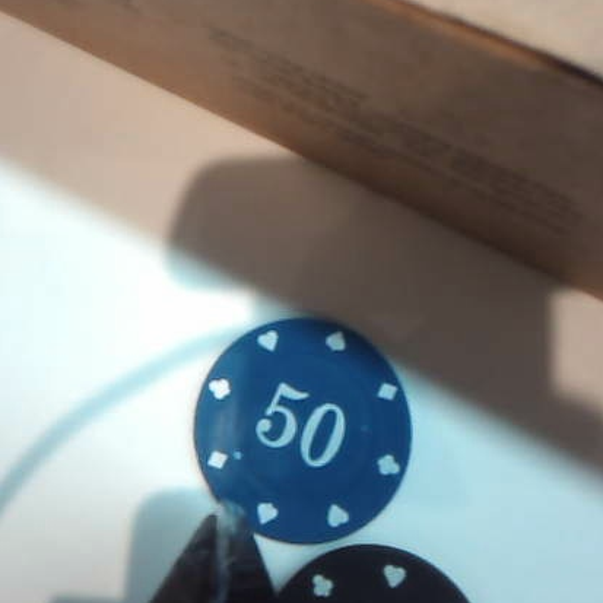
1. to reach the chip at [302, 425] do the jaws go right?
yes
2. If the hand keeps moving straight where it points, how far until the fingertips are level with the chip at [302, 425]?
approximately 24 millimeters
